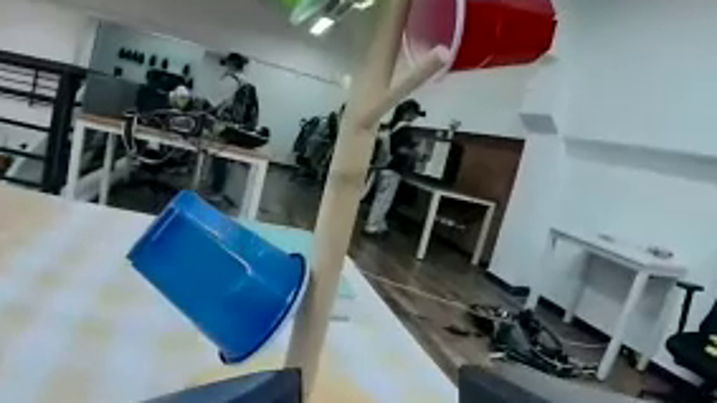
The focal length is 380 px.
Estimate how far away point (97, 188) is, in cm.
267.9
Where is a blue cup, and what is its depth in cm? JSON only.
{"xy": [214, 275], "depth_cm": 17.5}
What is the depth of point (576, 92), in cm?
339.1
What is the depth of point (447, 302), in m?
2.860
